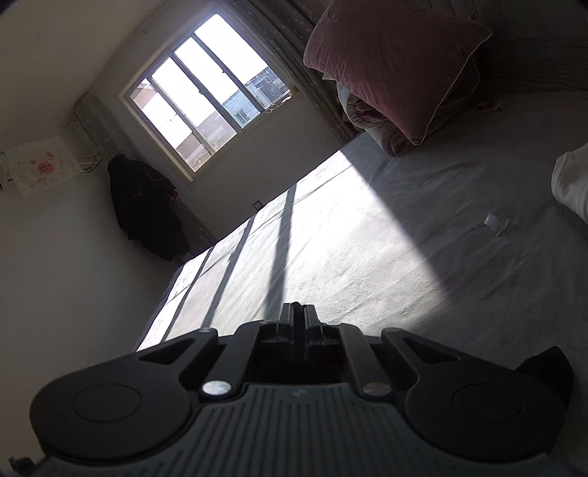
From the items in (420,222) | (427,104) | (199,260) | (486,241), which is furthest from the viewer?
(199,260)

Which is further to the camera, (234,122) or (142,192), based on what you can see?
(234,122)

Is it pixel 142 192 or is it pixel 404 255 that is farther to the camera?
pixel 142 192

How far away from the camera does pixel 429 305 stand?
338mm

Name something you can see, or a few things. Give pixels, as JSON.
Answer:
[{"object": "pale poster", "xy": [40, 165]}]

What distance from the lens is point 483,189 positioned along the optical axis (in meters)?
0.409

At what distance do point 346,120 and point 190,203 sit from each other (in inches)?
68.40

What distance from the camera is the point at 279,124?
2.338 meters

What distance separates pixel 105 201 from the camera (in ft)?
7.226

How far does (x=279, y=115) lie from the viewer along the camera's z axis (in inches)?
90.71

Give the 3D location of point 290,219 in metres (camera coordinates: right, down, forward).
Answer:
(-0.030, -0.092, 1.050)

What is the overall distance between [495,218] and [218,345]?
420mm

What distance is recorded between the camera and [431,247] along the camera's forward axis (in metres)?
0.416

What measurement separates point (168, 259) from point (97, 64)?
2.224 m

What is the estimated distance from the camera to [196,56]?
7.015 ft

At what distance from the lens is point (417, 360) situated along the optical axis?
0.067 m

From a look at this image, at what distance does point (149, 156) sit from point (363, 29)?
2544 millimetres

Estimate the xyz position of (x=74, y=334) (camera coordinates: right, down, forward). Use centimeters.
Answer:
(-155.0, 63.1, 133.8)
